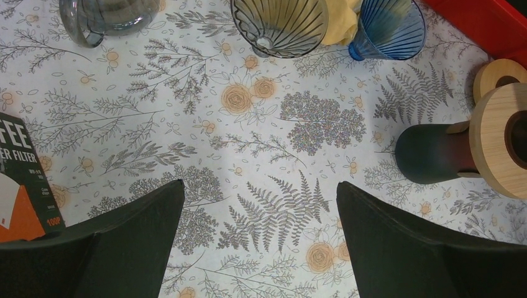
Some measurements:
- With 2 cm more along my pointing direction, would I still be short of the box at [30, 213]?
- yes
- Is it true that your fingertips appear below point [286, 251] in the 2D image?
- no
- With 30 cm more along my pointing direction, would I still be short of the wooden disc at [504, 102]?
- no
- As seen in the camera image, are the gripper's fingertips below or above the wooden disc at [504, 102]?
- below
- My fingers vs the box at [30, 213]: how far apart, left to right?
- left by 21.3 cm
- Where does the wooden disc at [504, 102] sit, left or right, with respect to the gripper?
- right
